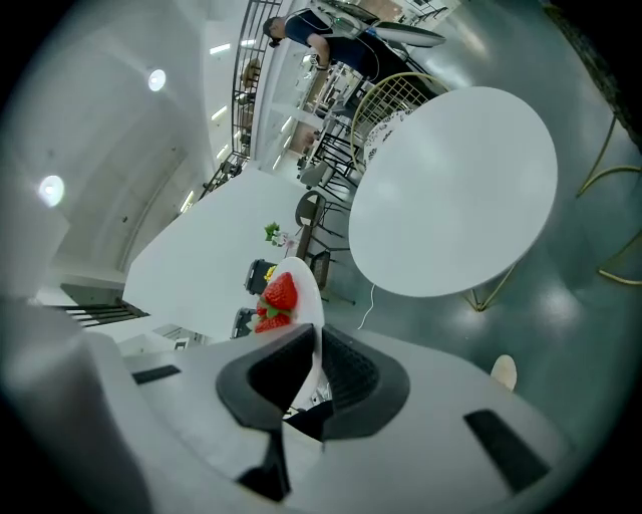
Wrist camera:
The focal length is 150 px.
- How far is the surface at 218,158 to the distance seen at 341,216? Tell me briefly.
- I can't spot any distance.
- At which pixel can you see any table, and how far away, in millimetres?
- 451,191, 183 mm
